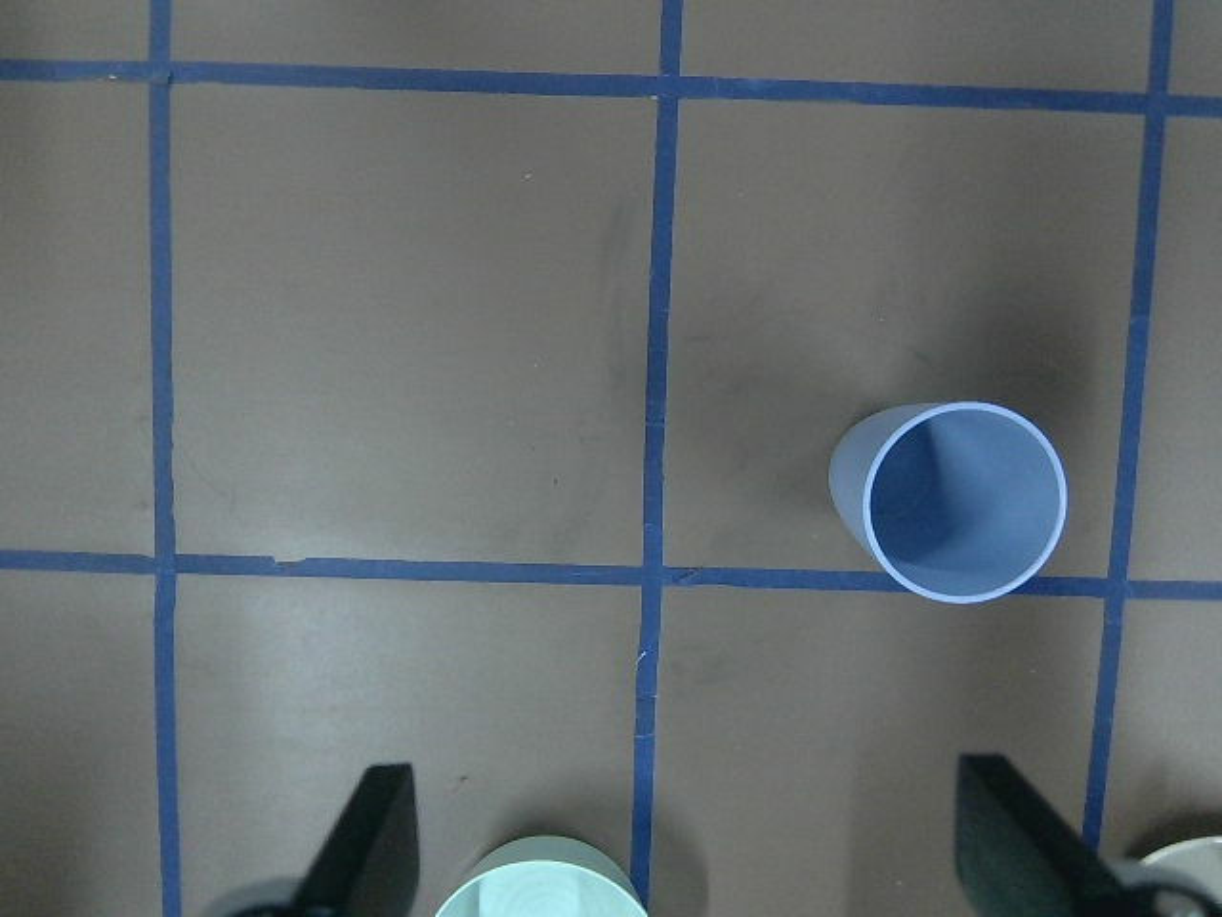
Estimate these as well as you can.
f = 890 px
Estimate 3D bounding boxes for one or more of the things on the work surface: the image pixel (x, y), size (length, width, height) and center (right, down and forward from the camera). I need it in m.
blue plastic cup: [961, 501], [0.079, 0.076, 0.104], [0.137, 0.011, 0.390] m

